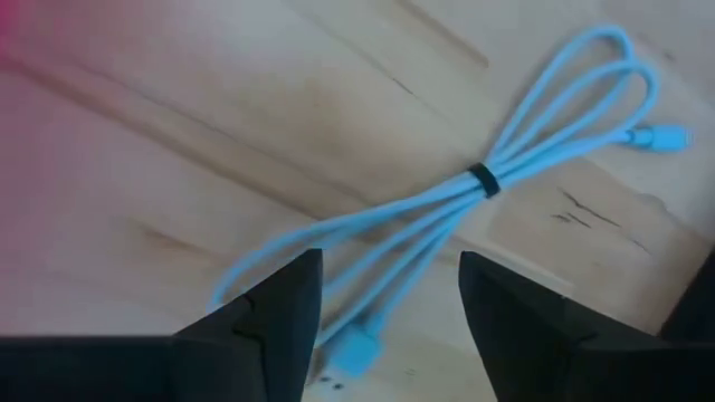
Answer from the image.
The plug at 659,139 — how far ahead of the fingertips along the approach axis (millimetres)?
32 millimetres or so.
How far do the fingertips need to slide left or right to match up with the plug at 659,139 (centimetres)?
That's 9.6 centimetres to the right.
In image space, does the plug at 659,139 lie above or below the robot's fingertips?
The plug at 659,139 appears above the robot's fingertips in the photo.
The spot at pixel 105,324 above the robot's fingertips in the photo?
No.
